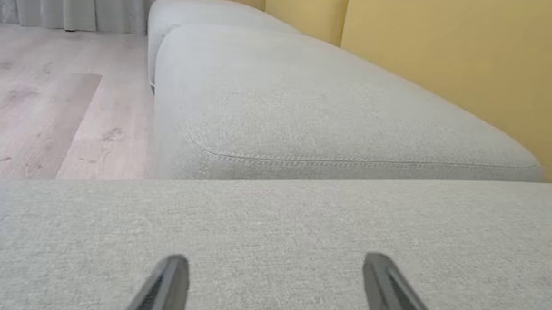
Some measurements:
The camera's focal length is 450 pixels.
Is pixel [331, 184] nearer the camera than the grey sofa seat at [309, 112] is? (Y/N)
Y
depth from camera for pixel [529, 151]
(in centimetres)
75.1 cm or so.
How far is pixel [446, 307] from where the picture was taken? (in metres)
Depth: 0.217 m.
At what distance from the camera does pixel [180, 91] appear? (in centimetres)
That's 76.7 cm.
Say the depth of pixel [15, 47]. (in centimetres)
253.4 cm from the camera.
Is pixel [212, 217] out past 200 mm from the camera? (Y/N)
Y
